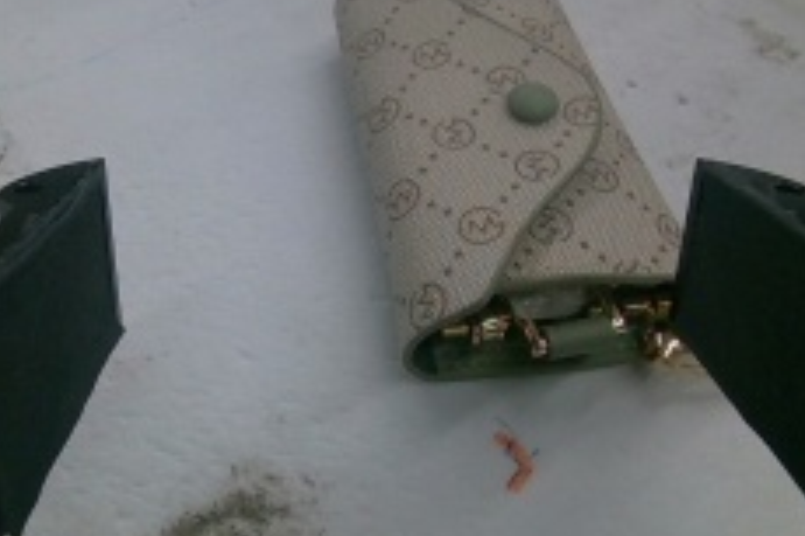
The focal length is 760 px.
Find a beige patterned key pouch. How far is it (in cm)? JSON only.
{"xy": [526, 222], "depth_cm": 13.8}
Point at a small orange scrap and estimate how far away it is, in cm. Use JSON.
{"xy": [505, 439], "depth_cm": 14.0}
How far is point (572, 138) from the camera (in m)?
0.149
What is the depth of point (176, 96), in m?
0.203
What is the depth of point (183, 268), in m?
0.164
